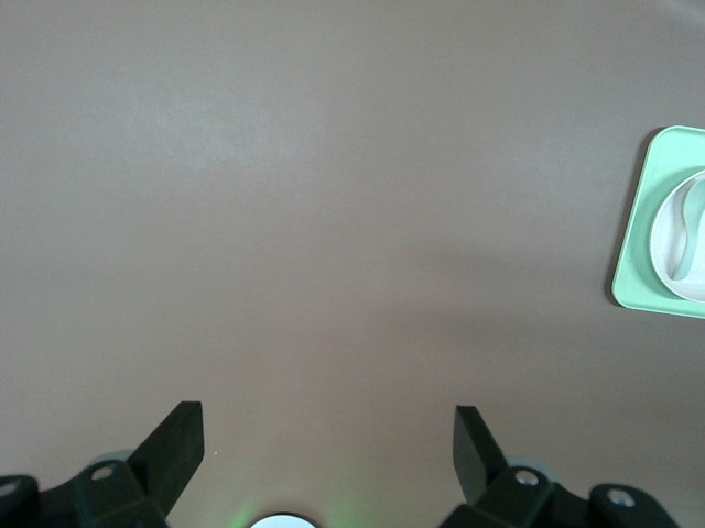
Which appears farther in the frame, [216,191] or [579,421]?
[579,421]

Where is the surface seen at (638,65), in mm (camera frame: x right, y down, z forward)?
(391, -282, 586)

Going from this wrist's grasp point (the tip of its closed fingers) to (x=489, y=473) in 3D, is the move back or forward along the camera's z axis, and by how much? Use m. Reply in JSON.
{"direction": "back", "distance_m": 0.051}

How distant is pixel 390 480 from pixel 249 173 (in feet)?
1.74

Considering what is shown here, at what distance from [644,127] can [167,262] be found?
0.71 meters

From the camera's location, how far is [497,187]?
0.61 metres

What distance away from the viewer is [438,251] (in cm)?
62.9

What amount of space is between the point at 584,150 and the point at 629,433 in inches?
18.05

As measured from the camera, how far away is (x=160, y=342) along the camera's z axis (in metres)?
0.65

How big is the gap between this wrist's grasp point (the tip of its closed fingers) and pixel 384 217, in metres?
0.48

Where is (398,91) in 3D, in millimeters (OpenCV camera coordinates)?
(59, -245, 589)

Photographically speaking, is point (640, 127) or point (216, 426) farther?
point (216, 426)

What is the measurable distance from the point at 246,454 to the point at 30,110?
23.48 inches

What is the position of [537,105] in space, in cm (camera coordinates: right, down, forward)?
(25.4, -23.0, 59.4)

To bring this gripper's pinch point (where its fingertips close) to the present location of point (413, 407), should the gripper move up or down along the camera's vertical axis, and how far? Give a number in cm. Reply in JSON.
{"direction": "down", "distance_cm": 15.7}

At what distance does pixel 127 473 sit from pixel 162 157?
57.6 centimetres

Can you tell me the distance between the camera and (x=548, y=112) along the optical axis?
1.956ft

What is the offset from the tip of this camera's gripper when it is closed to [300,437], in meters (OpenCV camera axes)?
(-0.079, 0.207, 0.514)

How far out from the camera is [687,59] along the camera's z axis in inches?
23.05

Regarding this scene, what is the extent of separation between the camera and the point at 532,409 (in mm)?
673

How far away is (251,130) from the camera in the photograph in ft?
1.96

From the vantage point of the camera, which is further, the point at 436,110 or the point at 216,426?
the point at 216,426

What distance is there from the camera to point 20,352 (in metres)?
0.65

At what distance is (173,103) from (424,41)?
1.169 ft

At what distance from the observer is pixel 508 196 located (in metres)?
0.62
